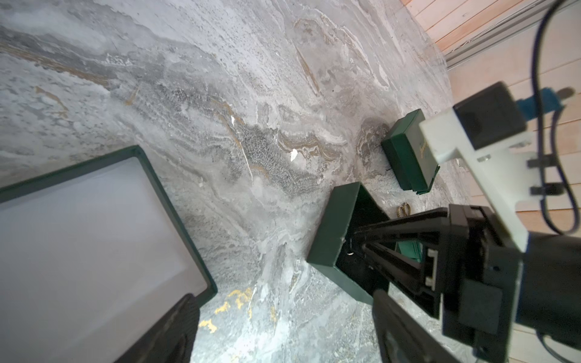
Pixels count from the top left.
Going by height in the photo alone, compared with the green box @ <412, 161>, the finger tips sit lower.
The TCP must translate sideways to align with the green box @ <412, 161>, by 17.0 cm right.
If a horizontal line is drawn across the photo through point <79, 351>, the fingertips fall above it.
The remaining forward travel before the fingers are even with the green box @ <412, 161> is 19.3 cm.
